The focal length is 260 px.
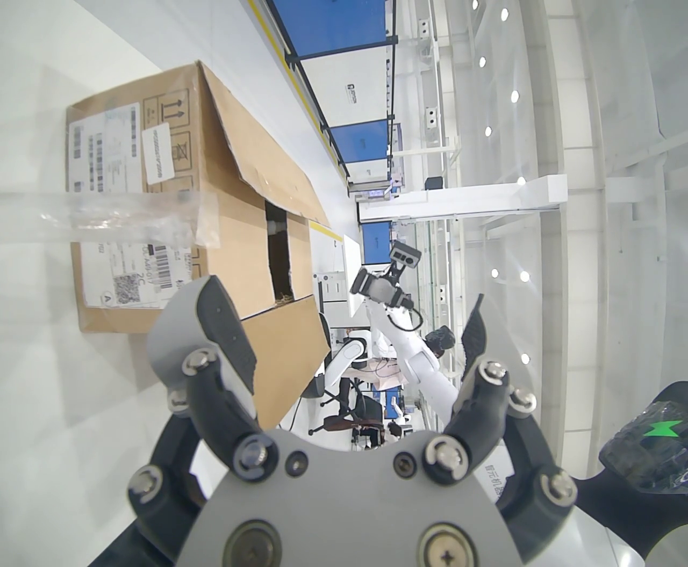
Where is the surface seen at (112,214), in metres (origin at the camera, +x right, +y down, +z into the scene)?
(-0.215, -0.062, 0.218)

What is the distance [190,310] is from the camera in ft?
0.275

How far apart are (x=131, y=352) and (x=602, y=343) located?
6.215 meters

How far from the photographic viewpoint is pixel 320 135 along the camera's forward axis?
3.812m

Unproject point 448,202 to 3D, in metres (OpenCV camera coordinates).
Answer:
(2.048, -1.734, 5.456)

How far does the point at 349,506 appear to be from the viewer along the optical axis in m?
0.050

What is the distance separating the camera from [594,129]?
384.1cm

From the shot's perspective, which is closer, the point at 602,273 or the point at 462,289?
the point at 602,273

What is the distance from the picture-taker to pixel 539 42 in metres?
4.040

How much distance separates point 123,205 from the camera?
216 mm

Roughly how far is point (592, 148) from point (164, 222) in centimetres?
600.5

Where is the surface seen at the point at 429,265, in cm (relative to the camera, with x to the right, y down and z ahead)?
(203.6, -46.8, 676.7)

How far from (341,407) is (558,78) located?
5.902 meters

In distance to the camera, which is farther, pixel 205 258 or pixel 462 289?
pixel 462 289

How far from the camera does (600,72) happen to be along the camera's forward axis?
3.501 metres

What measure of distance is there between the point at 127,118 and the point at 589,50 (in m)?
6.379

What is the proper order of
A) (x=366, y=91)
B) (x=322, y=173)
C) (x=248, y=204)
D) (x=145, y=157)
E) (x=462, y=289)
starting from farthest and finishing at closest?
(x=462, y=289) → (x=322, y=173) → (x=366, y=91) → (x=248, y=204) → (x=145, y=157)

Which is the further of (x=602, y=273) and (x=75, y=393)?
(x=602, y=273)

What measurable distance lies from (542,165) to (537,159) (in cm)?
14.5

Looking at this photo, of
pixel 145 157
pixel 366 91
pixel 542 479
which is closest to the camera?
pixel 542 479

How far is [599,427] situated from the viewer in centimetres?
420.4

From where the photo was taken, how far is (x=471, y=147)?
5915 millimetres

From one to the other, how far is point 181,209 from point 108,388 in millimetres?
234
